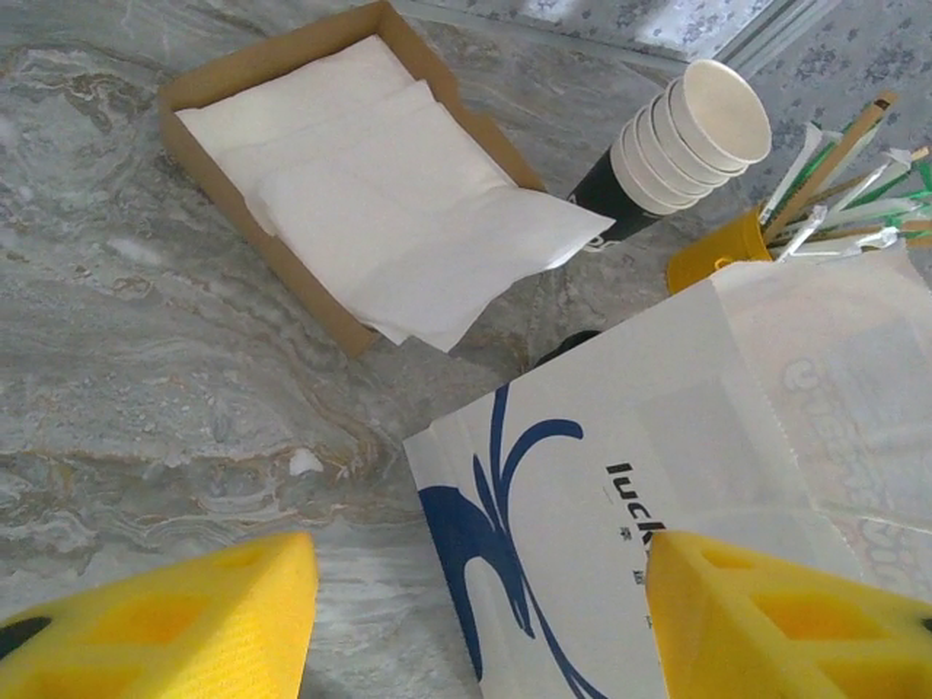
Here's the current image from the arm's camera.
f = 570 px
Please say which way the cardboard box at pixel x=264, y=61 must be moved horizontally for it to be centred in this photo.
right

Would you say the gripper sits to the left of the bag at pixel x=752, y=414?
yes

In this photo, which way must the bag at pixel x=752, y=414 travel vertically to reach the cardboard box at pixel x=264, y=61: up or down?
up

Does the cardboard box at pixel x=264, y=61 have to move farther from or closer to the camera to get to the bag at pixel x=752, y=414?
closer

